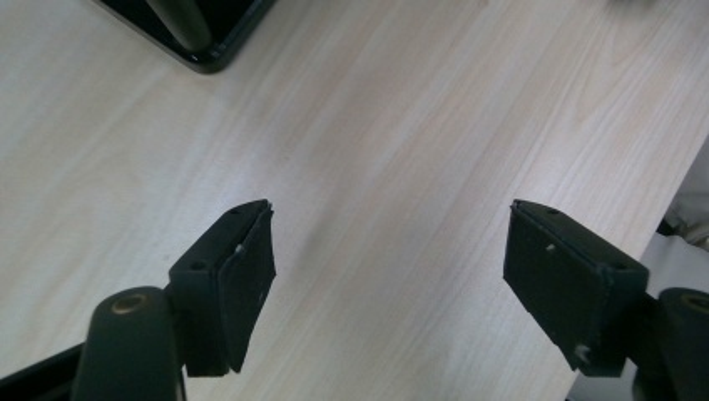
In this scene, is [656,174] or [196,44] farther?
[656,174]

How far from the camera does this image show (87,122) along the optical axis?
0.17m

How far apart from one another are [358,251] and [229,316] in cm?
11.8

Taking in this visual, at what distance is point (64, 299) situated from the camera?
165mm

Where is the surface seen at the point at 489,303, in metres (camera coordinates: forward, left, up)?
(0.193, -0.072, -0.055)

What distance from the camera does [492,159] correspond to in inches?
7.70

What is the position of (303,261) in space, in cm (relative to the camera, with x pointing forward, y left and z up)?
(18.2, 2.6, -3.0)

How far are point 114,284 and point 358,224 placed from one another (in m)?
0.12

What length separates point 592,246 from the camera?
0.07 meters

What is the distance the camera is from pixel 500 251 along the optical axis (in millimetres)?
195

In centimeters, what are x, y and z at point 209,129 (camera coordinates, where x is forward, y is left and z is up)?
(17.6, 7.0, 3.5)

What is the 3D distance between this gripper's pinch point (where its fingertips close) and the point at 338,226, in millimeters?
73

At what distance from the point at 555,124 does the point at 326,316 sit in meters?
0.16

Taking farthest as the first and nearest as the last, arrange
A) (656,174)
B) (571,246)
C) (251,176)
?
(656,174)
(251,176)
(571,246)

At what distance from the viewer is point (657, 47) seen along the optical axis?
0.687 feet

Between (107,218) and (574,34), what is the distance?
0.26 meters

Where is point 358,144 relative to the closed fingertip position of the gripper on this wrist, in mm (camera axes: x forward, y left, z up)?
(73, 8, 36)

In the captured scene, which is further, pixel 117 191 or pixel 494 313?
pixel 494 313

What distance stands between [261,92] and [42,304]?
14.0 cm

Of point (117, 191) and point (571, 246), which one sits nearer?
point (571, 246)

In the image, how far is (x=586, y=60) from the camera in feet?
0.67

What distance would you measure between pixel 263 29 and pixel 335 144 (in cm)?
6.7

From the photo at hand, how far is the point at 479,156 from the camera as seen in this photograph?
19.5cm

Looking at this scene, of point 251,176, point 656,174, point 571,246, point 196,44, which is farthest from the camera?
point 656,174

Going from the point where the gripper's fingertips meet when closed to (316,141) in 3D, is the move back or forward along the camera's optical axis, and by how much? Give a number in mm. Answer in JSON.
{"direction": "forward", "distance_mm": 70}

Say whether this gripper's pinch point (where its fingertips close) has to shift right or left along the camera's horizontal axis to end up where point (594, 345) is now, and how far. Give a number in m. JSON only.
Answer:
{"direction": "right", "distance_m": 0.037}

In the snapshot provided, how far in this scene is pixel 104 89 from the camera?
6.67 inches
